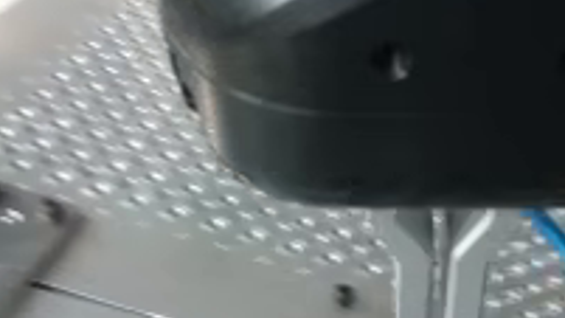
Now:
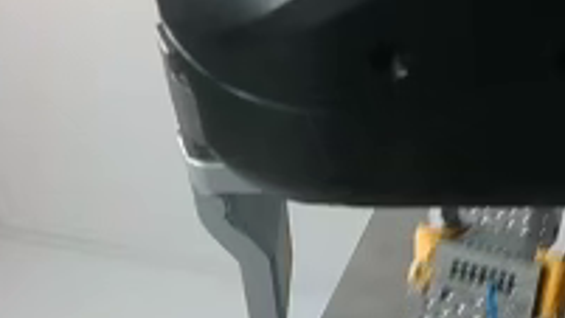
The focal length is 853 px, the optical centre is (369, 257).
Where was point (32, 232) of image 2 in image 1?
out of view
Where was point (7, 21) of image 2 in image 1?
out of view
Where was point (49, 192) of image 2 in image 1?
out of view
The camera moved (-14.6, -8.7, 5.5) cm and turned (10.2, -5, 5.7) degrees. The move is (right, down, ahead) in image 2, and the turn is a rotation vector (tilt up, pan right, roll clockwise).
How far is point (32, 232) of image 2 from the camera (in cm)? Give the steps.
Match in image 1: out of view, so can't triangulate
Depth ≈ 183.4 cm
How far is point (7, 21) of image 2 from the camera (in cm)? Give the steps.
Match in image 1: out of view, so can't triangulate
Depth ≈ 156.8 cm
